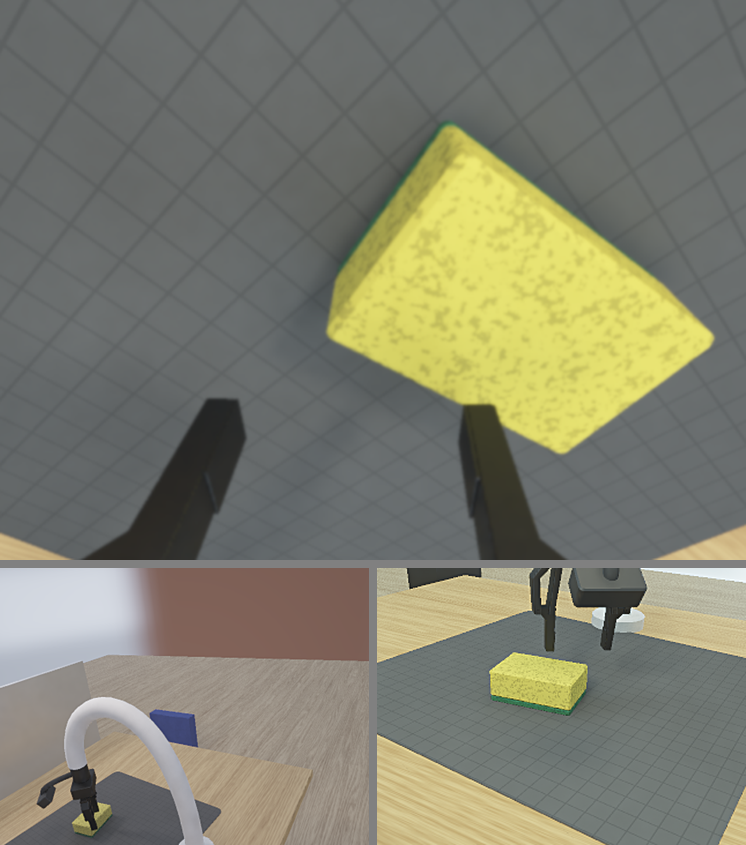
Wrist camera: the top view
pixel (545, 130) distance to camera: 129 millimetres
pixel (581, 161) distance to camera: 133 millimetres
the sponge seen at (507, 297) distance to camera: 114 millimetres
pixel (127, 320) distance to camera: 167 millimetres
